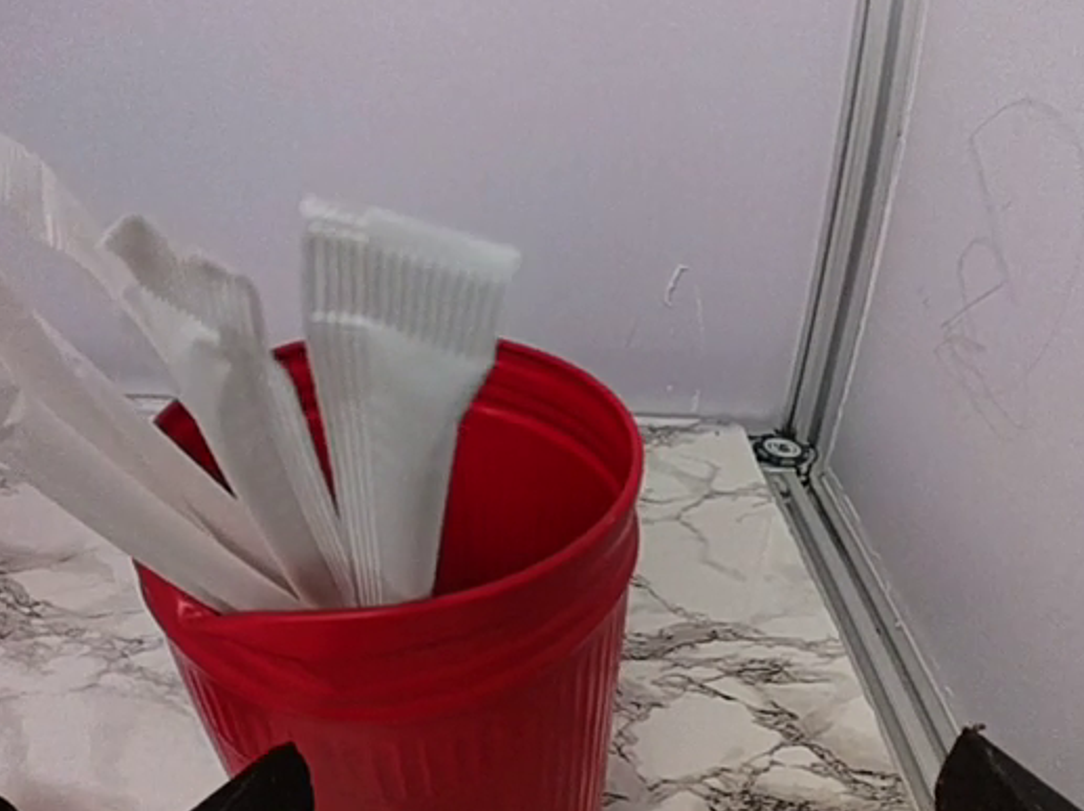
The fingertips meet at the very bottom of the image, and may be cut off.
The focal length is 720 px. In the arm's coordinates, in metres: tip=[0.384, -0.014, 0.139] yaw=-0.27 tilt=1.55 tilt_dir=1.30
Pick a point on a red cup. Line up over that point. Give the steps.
Red cup: at (449, 713)
Spot straight below the gripper: below the image
Offset right in the image ≈ -0.028 m
Offset up in the image ≈ 0.013 m
Image right, in the arm's axes = (cos(yaw), sin(yaw)) = (cos(-0.27), sin(-0.27)) = (0.964, -0.267)
Image up, in the arm's axes = (-sin(yaw), cos(yaw)) = (0.267, 0.964)
Move = offset right * image right + offset up * image up = -0.028 * (0.964, -0.267) + 0.013 * (0.267, 0.964) = (-0.024, 0.020) m
Goal = tip + move = (0.384, -0.014) + (-0.024, 0.020) = (0.360, 0.006) m
Length of the move = sqrt((-0.024)^2 + 0.020^2) = 0.031 m
Already lined up (within 0.02 m)? 0.031 >= 0.02, so no
